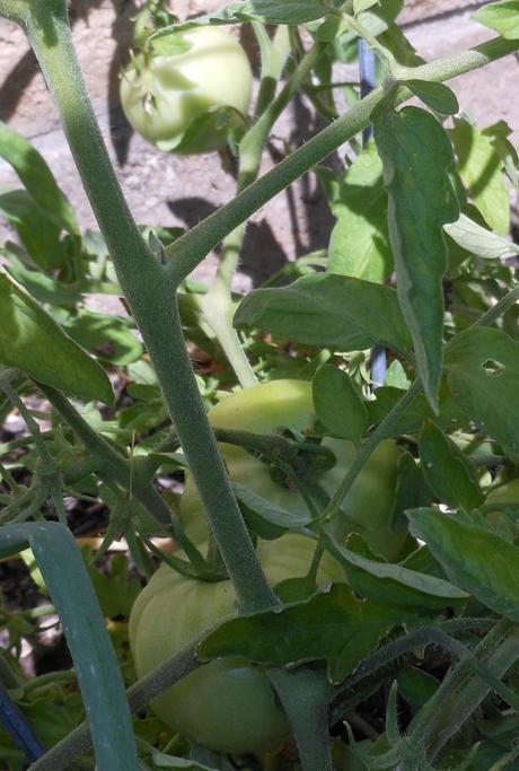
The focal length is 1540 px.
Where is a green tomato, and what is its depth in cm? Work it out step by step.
Pixel: (258, 476)
Edges: (209, 418), (405, 528)
Apparent size = sqrt((405 - 209)**2 + (528 - 418)**2) = 225 px
True size ~ 8.0 cm
Depth = focal length * true size / apparent size = 1540 * 8.0 / 225 = 54.8 cm
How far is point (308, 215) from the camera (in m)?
0.767
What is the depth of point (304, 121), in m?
0.754
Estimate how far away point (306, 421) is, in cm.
54.7
